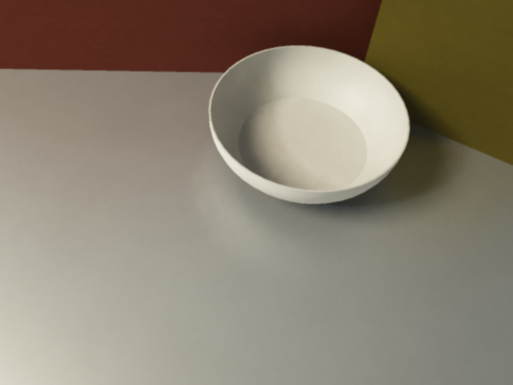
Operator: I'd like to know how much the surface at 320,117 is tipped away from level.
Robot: 0°
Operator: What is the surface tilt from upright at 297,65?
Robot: 23°
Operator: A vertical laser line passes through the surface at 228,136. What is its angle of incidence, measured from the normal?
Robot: 44°
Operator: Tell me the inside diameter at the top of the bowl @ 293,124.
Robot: 137 mm
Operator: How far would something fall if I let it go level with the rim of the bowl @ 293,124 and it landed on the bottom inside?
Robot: 35 mm
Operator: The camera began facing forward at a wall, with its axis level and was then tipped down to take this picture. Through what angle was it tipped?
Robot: 54°
